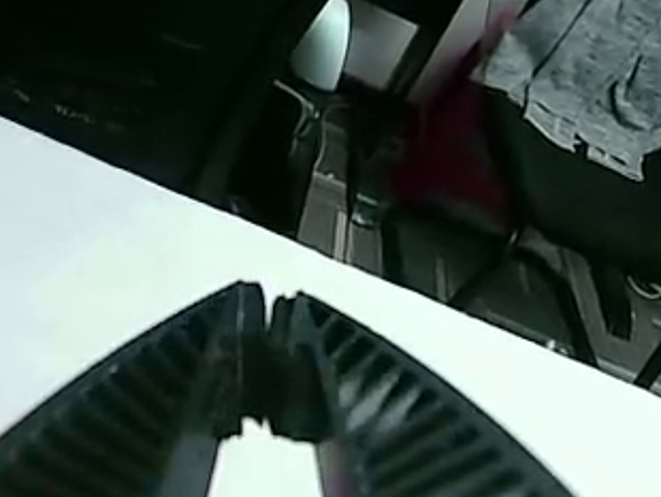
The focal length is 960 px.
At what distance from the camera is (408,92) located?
2.152m

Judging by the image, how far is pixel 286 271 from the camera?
0.634 m

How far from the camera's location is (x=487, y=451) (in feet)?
0.329

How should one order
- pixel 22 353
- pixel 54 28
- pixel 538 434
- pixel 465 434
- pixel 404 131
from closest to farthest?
pixel 465 434
pixel 22 353
pixel 538 434
pixel 54 28
pixel 404 131

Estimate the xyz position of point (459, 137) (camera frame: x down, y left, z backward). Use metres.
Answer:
(-0.234, -0.273, -2.012)

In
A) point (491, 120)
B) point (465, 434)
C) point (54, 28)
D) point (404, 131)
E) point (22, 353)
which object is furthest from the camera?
point (404, 131)

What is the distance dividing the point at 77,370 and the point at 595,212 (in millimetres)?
1241

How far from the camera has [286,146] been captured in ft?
3.528

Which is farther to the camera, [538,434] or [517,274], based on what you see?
[517,274]

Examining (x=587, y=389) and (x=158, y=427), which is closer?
(x=158, y=427)

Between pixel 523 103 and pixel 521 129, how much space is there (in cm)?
9.5

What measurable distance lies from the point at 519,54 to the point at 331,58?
787 millimetres

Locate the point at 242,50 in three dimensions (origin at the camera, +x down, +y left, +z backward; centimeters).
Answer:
(-19.0, 8.5, -90.8)

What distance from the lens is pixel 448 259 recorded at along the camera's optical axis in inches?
80.47

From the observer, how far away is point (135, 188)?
626 mm

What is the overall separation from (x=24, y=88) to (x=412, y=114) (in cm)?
133.0

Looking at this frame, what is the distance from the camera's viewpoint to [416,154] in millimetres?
2096

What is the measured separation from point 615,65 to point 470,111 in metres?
0.339

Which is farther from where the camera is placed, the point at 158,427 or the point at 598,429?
the point at 598,429

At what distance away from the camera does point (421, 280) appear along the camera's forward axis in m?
1.932

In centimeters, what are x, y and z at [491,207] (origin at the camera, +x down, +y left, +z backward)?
(-8.8, -34.9, -207.9)

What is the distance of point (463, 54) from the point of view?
2055mm

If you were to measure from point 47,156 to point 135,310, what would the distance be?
136mm
